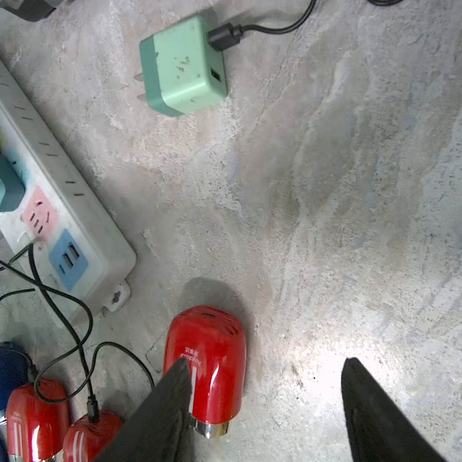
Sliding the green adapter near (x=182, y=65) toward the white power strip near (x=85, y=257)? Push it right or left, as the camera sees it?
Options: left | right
left

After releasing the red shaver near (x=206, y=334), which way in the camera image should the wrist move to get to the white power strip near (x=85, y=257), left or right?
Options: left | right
left

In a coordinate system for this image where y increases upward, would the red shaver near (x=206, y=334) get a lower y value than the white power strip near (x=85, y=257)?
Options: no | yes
yes

